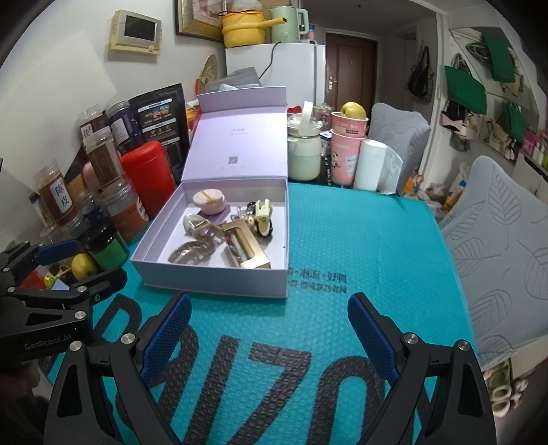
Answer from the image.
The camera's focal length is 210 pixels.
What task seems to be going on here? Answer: Grippers appear to be getting ready to handle the small items in an open box on the table.
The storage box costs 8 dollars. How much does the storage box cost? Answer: 8 dollars
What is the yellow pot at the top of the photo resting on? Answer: The white fridge
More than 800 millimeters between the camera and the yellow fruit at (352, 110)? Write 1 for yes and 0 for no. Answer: 0
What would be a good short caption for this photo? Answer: Robot grippers reach over a teal-covered table in a cluttered home kitchen.
